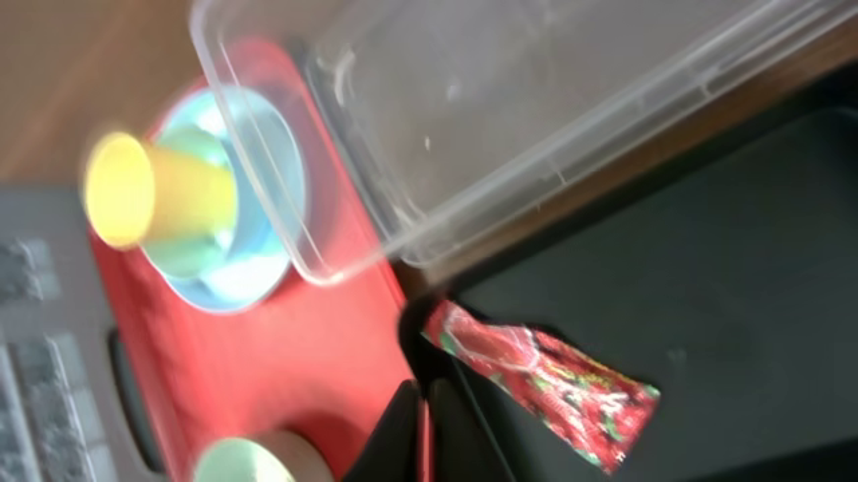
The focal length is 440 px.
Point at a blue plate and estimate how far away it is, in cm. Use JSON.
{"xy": [243, 280], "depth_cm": 36.1}
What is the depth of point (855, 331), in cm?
20.6
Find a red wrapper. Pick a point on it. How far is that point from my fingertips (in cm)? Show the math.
Where the fingertips would meet: at (423, 399), depth: about 9.5 cm
Red wrapper: at (594, 406), depth: about 25.4 cm
Forward = object depth - fingertip depth = 25.4 - 9.5 = 15.9 cm
Right of the fingertips: about 10.0 cm
Down from the fingertips: about 6.3 cm
Distance = sqrt(forward^2 + right^2 + down^2) = sqrt(15.9^2 + 10.0^2 + 6.3^2) = 19.8 cm
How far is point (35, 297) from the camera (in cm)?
38.4
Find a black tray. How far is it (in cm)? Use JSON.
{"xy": [692, 279], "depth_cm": 23.3}
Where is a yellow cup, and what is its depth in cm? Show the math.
Pixel: (158, 196)
Opposite edges: (160, 147), (160, 240)
Apparent size = 240 - 147 = 93 px
True size: about 6.2 cm
Distance from the camera = focal length * true size / apparent size = 440 * 6.2 / 93 = 29.3 cm
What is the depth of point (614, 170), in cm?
24.9
